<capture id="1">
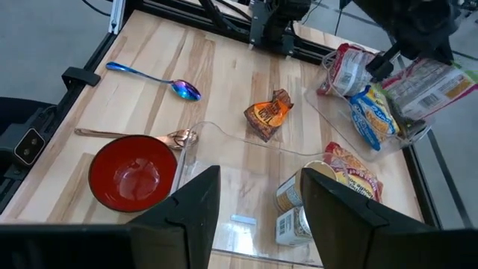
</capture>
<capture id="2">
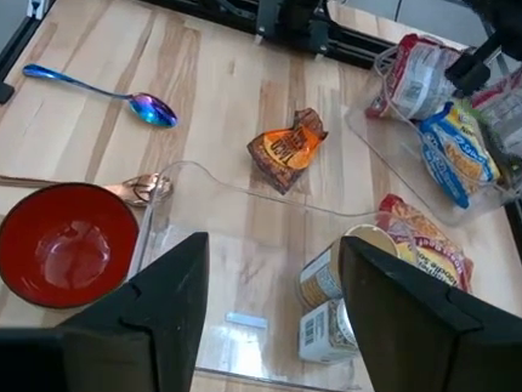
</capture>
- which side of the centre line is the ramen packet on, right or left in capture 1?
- right
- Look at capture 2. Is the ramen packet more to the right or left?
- right
